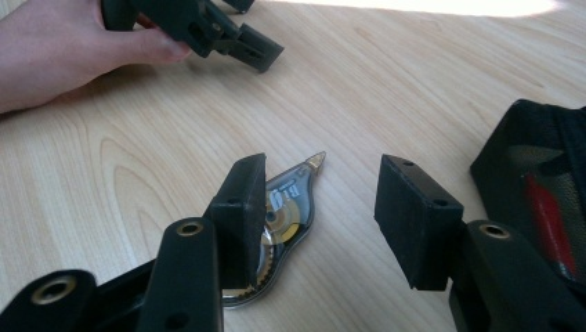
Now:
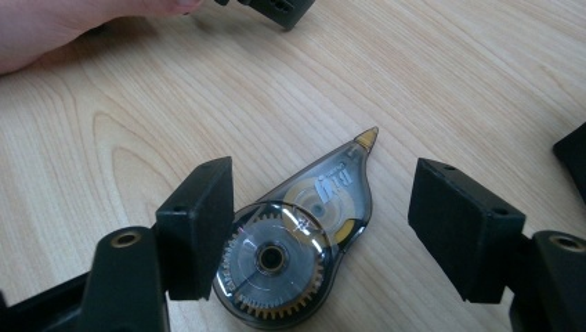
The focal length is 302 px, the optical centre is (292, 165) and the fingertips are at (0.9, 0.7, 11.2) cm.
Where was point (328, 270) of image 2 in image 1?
[274, 263]
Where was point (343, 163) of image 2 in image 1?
[294, 180]
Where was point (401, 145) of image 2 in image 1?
[347, 167]
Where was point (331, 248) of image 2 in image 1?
[277, 245]
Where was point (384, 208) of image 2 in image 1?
[328, 216]
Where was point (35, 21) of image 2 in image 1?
[61, 70]
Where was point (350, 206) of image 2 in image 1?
[296, 214]
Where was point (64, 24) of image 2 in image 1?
[83, 71]
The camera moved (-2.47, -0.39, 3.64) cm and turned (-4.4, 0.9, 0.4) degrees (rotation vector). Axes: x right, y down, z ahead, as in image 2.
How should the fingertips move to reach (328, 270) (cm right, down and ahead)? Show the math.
In image 1: (274, 263)
Lens distortion: small
With the camera's turn undone = (274, 263) rotated by (4.4, -0.9, -0.4) degrees = (270, 238)
Disparity in x = 270 − 328 = -58 px
Pixels from centre = 270 − 292 = -22 px
Depth = (focal length × move right − pixels from centre × move ahead) ÷ disparity = (302 × (-2.47) − (-22) × 3.64) ÷ (-58) = (-745.94 − (-80.08)) ÷ (-58) = -665.86 ÷ (-58) = 11.5 cm
Right of the camera = (x − centre x) × depth ÷ focal length = (328 − 292) × 11.5 ÷ 302 = 1.4 cm
Down from the camera = (y − centre y) × depth ÷ focal length = (270 − 165) × 11.5 ÷ 302 = 4.0 cm
Offset = (right, down, depth) − fingertips = (1.4, 4.0, 11.5) − (0.9, 0.7, 11.2) = (0.5, 3.3, 0.3) cm
Would closing now pinch that exact spot? no
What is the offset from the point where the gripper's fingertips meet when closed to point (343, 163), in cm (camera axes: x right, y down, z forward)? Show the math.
In image 1: (294, 180)
Lens distortion: small
With the camera's turn undone = (294, 180) rotated by (4.4, -0.9, -0.4) degrees = (289, 157)
Disparity in x = 289 − 343 = -54 px
Pixels from centre = 289 − 292 = -3 px
Depth = (focal length × move right − pixels from centre × move ahead) ÷ disparity = (302 × (-2.47) − (-3) × 3.64) ÷ (-54) = (-745.94 − (-10.92)) ÷ (-54) = -735.02 ÷ (-54) = 13.6 cm
Right of the camera = (x − centre x) × depth ÷ focal length = (343 − 292) × 13.6 ÷ 302 = 2.3 cm
Down from the camera = (y − centre y) × depth ÷ focal length = (163 − 165) × 13.6 ÷ 302 = -0.1 cm
Offset = (right, down, depth) − fingertips = (2.3, -0.1, 13.6) − (0.9, 0.7, 11.2) = (1.4, -0.8, 2.4) cm
Would closing now pinch that exact spot? no
